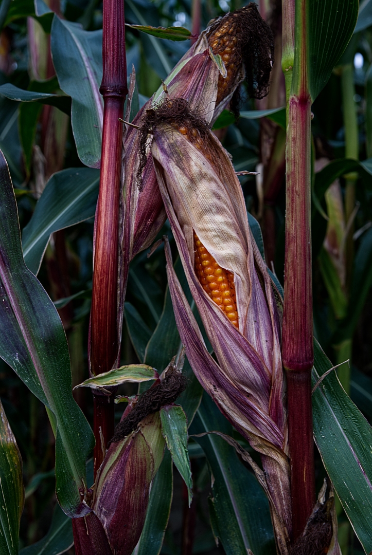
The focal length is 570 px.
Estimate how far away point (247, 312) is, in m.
0.352
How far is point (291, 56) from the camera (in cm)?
34.3
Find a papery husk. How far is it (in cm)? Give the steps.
Location: (258, 311)
Opposite edges: (164, 122), (284, 551)
Size in the image = √((284 - 164)² + (551 - 122)²) = 445 px
Physical size ≈ 27.7 cm
Depth = focal length · physical size / size in the image = 570 · 27.7 / 445 = 35.5 cm
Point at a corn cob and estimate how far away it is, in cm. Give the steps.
Location: (206, 262)
Opposite edges: (187, 127), (235, 327)
Size in the image = √((235 - 187)² + (327 - 127)²) = 206 px
Physical size ≈ 13.2 cm
Depth = focal length · physical size / size in the image = 570 · 13.2 / 206 = 36.5 cm
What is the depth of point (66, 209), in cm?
49.1
